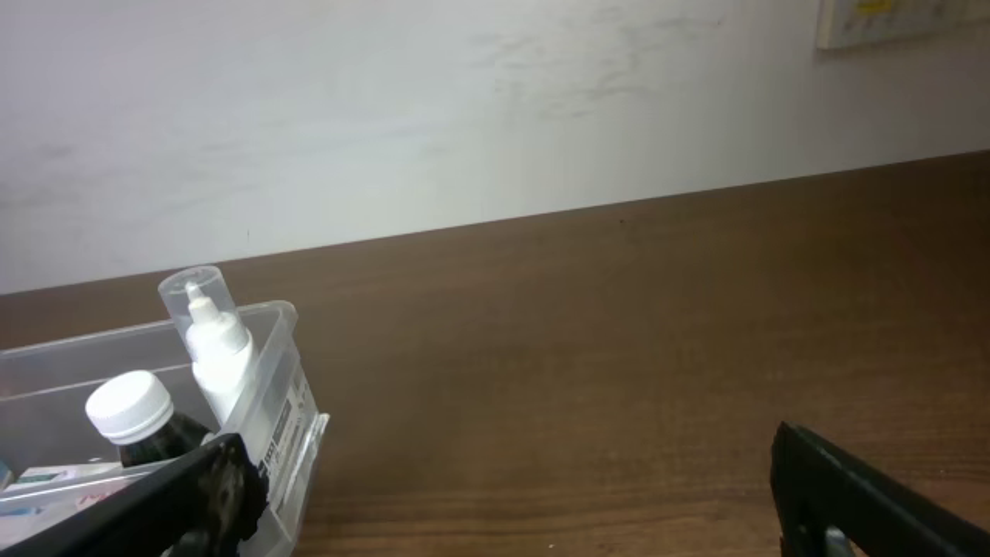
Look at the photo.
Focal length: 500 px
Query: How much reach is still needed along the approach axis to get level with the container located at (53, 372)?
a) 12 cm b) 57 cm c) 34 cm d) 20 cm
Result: d) 20 cm
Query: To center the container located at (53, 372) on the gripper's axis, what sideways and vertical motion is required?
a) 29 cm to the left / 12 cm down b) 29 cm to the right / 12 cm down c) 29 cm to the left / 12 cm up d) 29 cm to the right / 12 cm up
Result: a) 29 cm to the left / 12 cm down
